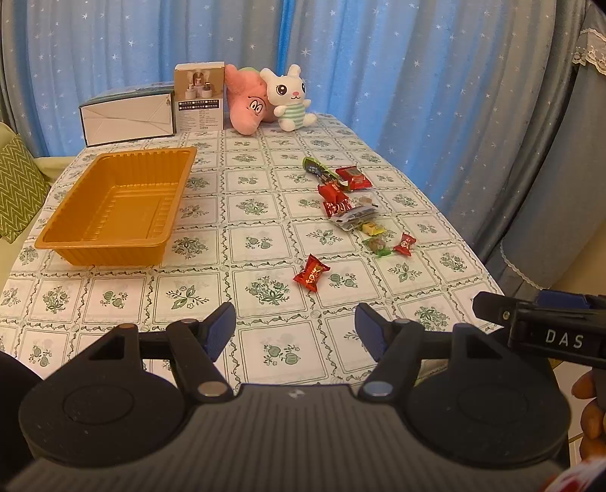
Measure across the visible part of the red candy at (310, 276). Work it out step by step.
Real size: about 3.9 cm
Endpoints: (304, 286), (320, 261)
Size in pixels = sqrt((320 - 304)^2 + (286 - 261)^2) = 30 px
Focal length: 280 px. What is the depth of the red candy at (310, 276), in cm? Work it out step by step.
Distance = focal length * real size / size in pixels = 280 * 3.9 / 30 = 36.4 cm
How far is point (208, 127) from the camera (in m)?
0.712
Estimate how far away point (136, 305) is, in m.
0.304
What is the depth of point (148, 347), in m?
0.082
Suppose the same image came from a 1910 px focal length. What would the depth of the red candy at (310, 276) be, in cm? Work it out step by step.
Distance = focal length * real size / size in pixels = 1910 * 3.9 / 30 = 248.3 cm
